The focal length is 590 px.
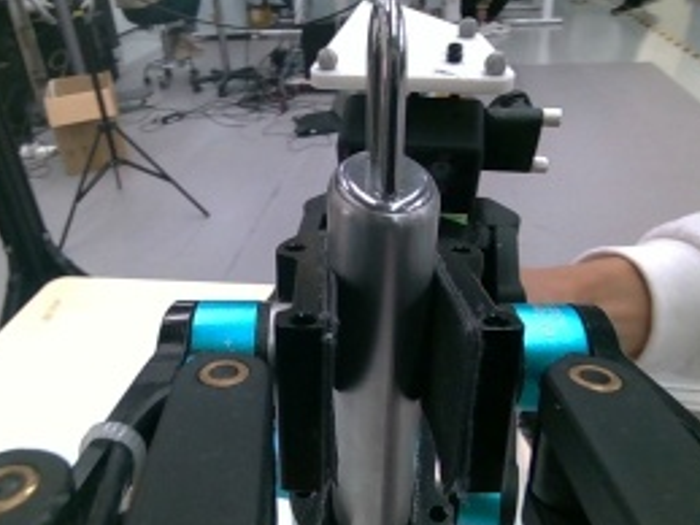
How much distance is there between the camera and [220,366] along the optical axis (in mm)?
73

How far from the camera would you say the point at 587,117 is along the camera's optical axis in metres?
3.007

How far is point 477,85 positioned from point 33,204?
4.879ft

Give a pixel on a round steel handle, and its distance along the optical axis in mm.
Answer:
(385, 336), 90 mm

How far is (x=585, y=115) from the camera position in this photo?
303.3cm

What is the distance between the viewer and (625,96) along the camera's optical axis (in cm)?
323.9

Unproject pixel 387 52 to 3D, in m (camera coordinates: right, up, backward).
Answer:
(0.005, 0.028, -0.079)

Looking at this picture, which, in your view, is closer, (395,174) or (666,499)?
(666,499)

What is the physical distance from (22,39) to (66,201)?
5.188ft

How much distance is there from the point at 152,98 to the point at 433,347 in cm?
402.7

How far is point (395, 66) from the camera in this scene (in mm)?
80

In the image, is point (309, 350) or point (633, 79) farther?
point (633, 79)

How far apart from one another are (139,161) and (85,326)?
2263 millimetres

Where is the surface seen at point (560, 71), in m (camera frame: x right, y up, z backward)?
(1.309, 1.191, -3.706)

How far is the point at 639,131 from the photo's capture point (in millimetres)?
2804

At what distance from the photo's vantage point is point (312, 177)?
257.0 centimetres

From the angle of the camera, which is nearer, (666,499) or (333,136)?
(666,499)

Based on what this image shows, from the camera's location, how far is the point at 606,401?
69mm
